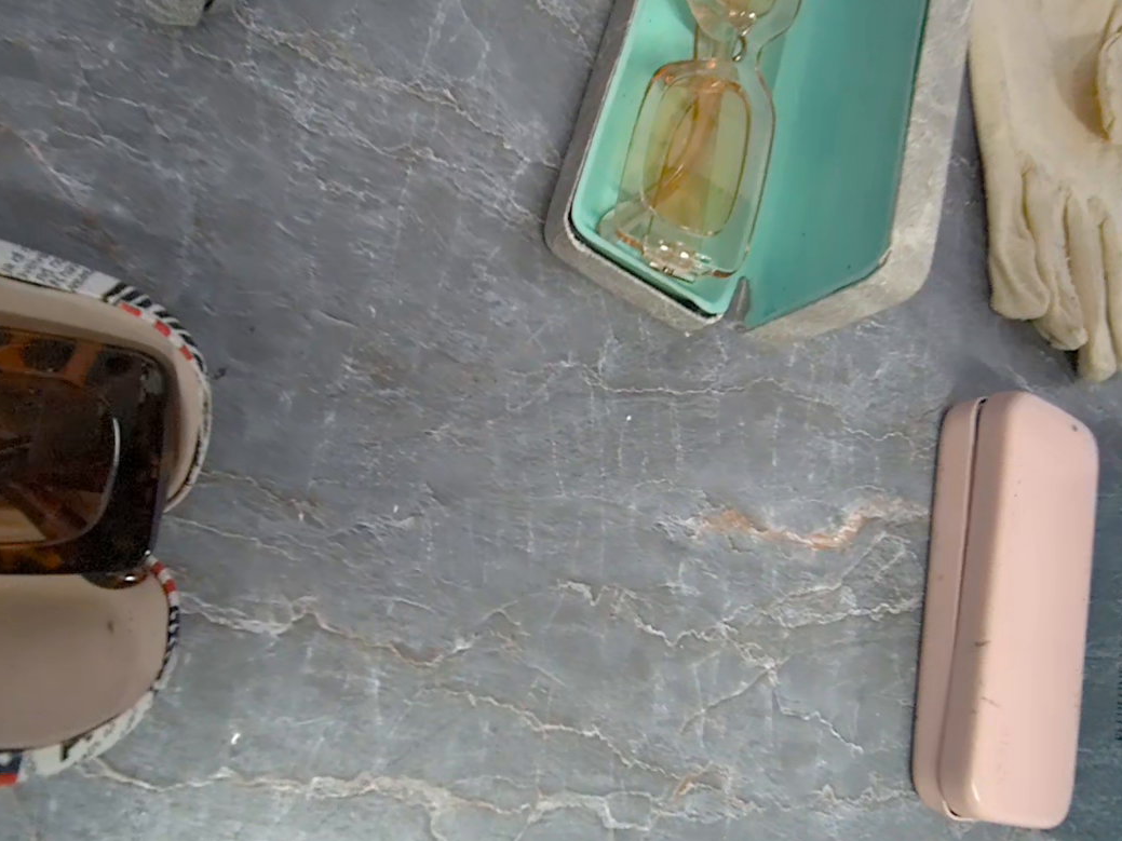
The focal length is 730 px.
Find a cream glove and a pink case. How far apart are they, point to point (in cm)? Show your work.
Cream glove: pixel (1052, 26), depth: about 37.6 cm
Pink case: pixel (1016, 476), depth: about 29.2 cm
Difference in the image plane: about 23.1 cm
Depth difference = 37.6 - 29.2 = 8.4 cm
Distance = sqrt(difference in the image plane^2 + depth difference^2) = sqrt(23.1^2 + 8.4^2) = 24.6 cm
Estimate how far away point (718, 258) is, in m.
0.23
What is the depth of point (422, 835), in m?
0.21
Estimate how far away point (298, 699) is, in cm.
19.5
